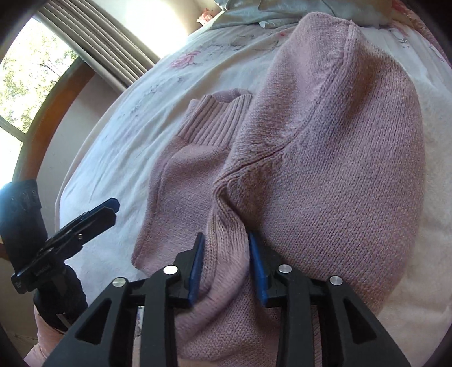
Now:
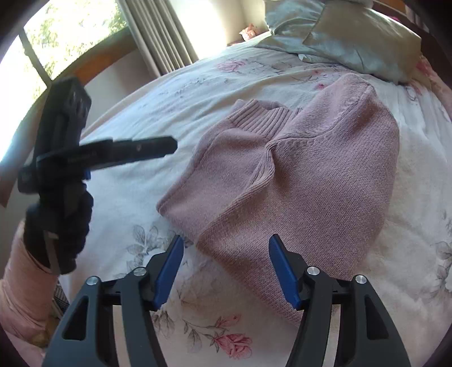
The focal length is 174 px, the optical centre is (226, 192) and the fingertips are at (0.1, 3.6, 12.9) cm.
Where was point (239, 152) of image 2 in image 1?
[196, 181]
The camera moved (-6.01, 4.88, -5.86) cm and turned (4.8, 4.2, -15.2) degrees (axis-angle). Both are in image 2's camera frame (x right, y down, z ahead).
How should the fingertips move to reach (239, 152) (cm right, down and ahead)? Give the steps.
Same point in image 1: (196, 181)
Lens distortion: small
Corrected for the turn = (196, 181) rotated by (-4.8, -4.2, 15.2) degrees = (185, 186)
Disparity in x = 185 - 239 = -54 px
Pixels from centre = 185 - 226 = -41 px
Depth = (focal length · move right - pixels from centre · move ahead) / disparity = (174 · (-6.01) - (-41) · (-5.86)) / (-54) = (-1045.74 - 240.26) / (-54) = -1286 / (-54) = 23.8 cm
Right of the camera = (x - centre x) · depth / focal length = (239 - 226) · 23.8 / 174 = 1.8 cm
Down from the camera = (y - centre y) · depth / focal length = (152 - 192) · 23.8 / 174 = -5.5 cm
From the fingertips = (right, down, depth) - fingertips = (1.8, -5.5, 23.8) - (0.1, 3.6, 12.9) = (1.7, -9.1, 10.9) cm
Between the fingers? no
